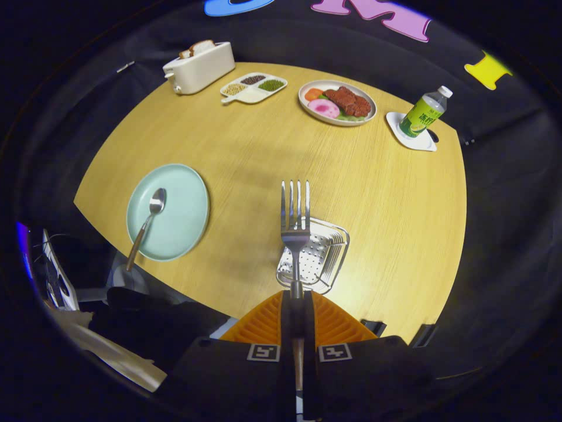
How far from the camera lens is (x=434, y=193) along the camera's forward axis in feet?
1.14

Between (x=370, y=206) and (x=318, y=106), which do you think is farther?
(x=318, y=106)

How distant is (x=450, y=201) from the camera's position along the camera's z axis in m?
0.34

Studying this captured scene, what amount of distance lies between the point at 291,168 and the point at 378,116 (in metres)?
0.31

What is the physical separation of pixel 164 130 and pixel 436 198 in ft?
2.36

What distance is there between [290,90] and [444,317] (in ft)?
2.62

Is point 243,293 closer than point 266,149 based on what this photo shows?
Yes

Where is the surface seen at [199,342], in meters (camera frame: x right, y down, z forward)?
(-0.039, 0.067, 0.061)

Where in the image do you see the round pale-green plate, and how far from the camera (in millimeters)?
(184,203), 347 millimeters

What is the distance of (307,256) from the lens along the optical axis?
31.5 centimetres

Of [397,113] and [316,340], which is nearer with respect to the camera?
[316,340]

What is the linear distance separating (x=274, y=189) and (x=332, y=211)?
0.12 m

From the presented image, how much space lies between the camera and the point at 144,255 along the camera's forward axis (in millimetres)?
299

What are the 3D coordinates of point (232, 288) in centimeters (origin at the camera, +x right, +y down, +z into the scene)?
(-9.0, 15.5, 31.0)

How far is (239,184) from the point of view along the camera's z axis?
0.36 m

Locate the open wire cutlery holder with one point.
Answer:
(324,258)

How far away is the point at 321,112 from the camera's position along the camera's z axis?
39.5cm

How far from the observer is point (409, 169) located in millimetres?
364

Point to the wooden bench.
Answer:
[248,146]

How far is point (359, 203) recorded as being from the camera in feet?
1.13
